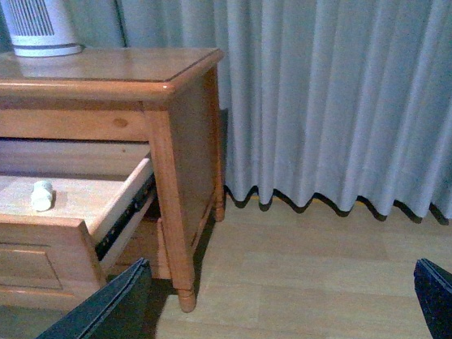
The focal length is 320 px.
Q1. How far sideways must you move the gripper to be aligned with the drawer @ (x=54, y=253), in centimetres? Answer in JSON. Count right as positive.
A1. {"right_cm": -21.8}

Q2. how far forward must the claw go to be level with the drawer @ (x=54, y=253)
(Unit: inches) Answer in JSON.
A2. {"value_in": 7.3}

